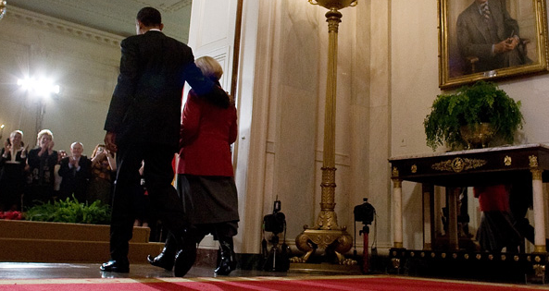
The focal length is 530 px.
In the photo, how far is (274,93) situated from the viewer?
4487 mm

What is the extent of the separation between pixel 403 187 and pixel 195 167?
2.23m

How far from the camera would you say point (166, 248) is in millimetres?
3081

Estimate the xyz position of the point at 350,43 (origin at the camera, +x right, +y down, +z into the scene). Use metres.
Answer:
(0.75, -1.00, 5.21)

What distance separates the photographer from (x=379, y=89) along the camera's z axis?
5115 mm

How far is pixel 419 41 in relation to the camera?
4.96 metres

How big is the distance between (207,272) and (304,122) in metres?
1.86

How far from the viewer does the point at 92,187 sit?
611cm

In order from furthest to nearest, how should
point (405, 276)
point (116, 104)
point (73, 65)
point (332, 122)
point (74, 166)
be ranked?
1. point (73, 65)
2. point (74, 166)
3. point (332, 122)
4. point (405, 276)
5. point (116, 104)

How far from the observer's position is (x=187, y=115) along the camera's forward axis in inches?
128

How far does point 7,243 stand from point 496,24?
4183 millimetres

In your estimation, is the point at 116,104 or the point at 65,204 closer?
the point at 116,104

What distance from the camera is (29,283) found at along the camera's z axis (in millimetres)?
1807

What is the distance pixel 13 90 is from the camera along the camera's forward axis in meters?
10.7

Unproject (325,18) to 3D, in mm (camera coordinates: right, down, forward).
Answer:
(489, -1217, 5081)

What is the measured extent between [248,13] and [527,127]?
2483 mm

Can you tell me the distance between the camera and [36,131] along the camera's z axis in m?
10.9

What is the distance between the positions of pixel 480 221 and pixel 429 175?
613mm

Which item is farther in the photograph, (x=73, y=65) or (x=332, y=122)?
(x=73, y=65)

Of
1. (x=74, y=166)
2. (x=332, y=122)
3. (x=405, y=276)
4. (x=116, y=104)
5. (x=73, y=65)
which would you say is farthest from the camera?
(x=73, y=65)

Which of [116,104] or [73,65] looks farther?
[73,65]

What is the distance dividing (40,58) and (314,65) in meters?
8.27

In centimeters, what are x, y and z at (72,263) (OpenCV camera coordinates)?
(-135, 79, 355)
